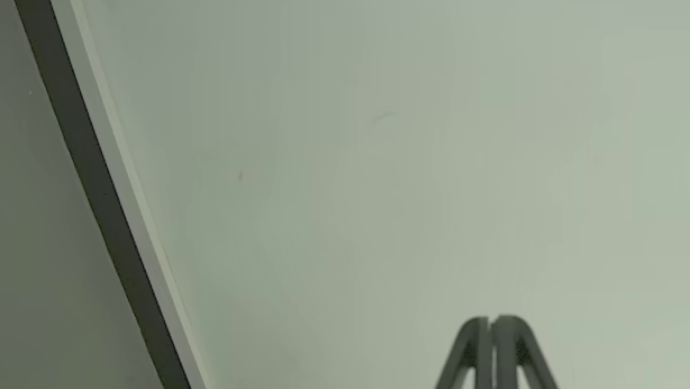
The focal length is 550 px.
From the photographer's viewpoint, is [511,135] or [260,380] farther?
[260,380]

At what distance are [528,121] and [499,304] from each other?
245mm

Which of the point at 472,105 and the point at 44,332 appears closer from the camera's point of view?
the point at 472,105

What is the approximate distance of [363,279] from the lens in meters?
0.733

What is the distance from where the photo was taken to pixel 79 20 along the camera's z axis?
0.680 metres

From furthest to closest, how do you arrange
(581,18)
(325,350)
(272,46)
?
(325,350)
(272,46)
(581,18)

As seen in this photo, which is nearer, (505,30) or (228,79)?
(505,30)

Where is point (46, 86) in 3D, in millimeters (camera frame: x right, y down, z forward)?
(-325, -115, 726)

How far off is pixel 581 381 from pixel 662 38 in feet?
1.529

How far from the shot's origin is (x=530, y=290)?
679mm

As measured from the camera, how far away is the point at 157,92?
0.699 meters

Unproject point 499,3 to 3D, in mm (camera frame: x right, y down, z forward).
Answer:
(155, -192, 566)

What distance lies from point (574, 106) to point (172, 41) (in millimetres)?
436

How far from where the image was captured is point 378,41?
613 mm

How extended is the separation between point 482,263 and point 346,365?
0.267 metres

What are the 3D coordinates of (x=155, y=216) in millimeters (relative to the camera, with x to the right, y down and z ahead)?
(-233, 32, 770)

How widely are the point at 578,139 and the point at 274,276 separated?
0.426m

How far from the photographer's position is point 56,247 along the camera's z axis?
28.60 inches

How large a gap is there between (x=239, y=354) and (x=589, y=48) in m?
0.628

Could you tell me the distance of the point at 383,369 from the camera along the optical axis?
0.787 metres

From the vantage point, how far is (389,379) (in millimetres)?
792

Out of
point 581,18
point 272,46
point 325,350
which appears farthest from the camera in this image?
point 325,350

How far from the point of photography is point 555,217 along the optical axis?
24.94 inches
